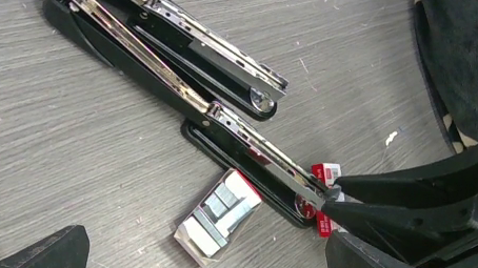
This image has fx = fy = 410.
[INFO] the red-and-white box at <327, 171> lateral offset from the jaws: Right by 10.9 cm.
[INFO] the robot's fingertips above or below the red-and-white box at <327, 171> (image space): Below.
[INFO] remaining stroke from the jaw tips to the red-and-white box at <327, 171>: 17.3 cm.
